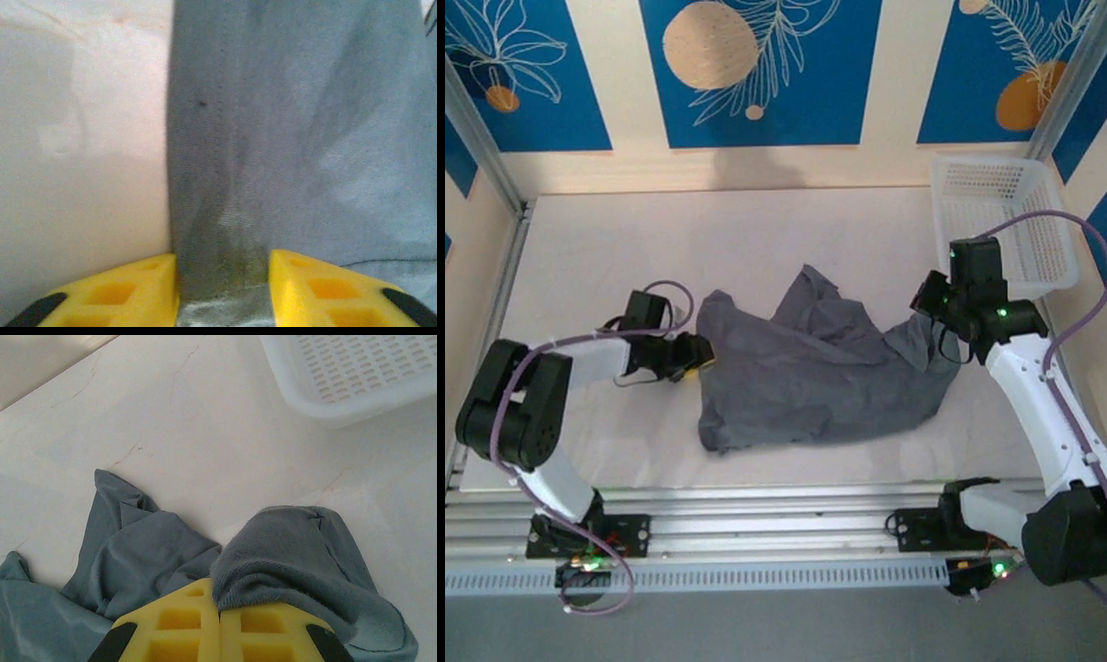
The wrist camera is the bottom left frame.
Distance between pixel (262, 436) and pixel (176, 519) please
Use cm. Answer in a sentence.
The Euclidean distance from pixel (262, 436) to pixel (176, 519) measures 14.1 centimetres.
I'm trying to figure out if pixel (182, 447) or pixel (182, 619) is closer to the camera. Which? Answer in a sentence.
When pixel (182, 447) and pixel (182, 619) are compared by distance to the camera, the closer is pixel (182, 619).
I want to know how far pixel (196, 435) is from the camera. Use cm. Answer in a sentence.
Measured from the camera, pixel (196, 435) is 35.0 centimetres away.
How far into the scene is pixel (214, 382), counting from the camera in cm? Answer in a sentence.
The distance between the lens and pixel (214, 382) is 36.0 centimetres.
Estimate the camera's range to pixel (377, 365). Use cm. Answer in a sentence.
Looking through the camera, pixel (377, 365) is about 28.7 centimetres away.
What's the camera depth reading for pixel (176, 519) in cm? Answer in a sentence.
Relative to the camera, pixel (176, 519) sits at a depth of 31.2 centimetres.
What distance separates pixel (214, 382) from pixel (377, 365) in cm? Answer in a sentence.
The direct distance between pixel (214, 382) and pixel (377, 365) works out to 19.1 centimetres.
